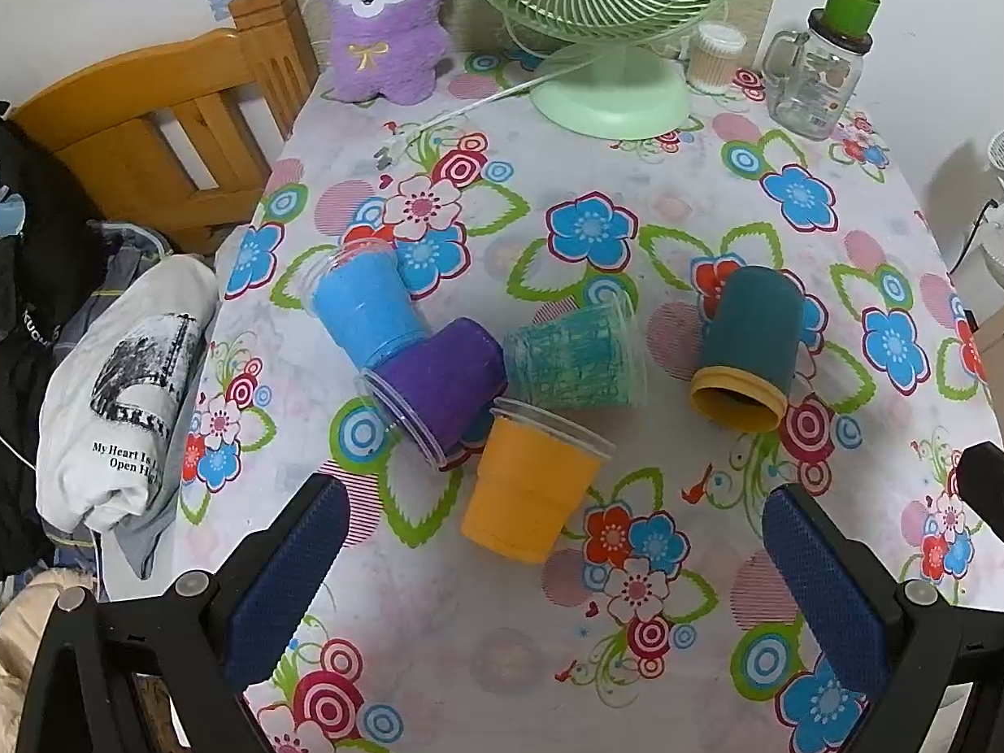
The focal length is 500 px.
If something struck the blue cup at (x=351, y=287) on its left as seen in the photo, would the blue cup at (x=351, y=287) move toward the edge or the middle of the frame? The middle.
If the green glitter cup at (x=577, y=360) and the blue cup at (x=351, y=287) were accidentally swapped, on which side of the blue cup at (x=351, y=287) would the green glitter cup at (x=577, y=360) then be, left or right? Left.
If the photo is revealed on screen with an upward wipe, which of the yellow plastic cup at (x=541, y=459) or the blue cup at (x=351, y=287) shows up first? The yellow plastic cup.
